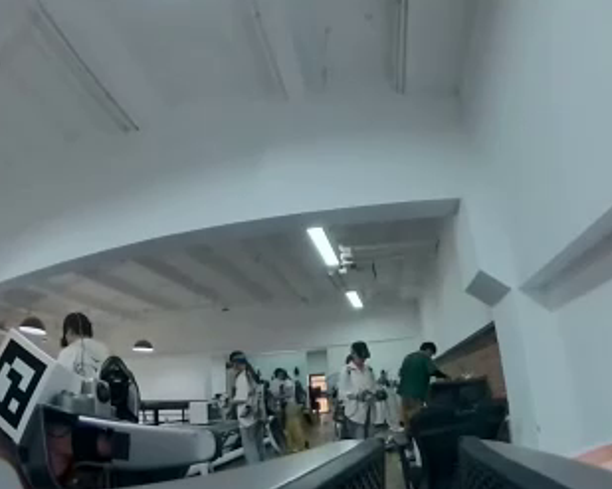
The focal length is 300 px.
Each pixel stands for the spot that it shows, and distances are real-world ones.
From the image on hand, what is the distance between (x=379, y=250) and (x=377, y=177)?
7.346 feet

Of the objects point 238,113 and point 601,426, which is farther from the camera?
point 238,113

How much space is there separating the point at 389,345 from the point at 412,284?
1.193 meters

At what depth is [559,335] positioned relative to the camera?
3.435 feet

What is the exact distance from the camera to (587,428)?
2.465 feet

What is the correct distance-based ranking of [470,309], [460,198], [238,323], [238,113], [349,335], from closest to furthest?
[460,198] → [470,309] → [238,113] → [349,335] → [238,323]

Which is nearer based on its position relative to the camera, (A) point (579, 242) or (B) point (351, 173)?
(A) point (579, 242)

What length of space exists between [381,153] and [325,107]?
668mm

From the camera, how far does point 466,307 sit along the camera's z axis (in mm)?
2494

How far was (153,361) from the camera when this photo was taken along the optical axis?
586.4 centimetres

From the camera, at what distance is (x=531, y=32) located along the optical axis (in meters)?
0.895

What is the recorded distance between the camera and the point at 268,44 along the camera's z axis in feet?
7.133

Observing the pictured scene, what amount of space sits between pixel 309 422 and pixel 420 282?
3253mm

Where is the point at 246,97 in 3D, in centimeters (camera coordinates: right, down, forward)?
(-56.3, -127.4, 268.1)

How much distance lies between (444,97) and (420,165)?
0.739m

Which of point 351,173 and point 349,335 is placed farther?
point 349,335

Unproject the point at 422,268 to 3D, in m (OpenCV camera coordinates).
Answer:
(1.971, 0.381, 4.859)

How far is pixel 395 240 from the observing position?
3931 mm

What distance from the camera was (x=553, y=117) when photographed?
0.832 metres

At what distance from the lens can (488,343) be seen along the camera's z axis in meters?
2.235

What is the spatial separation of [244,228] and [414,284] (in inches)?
148.75

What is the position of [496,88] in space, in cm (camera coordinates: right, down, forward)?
(95.4, -90.7, 135.0)

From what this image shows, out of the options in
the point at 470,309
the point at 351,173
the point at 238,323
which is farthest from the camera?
the point at 238,323
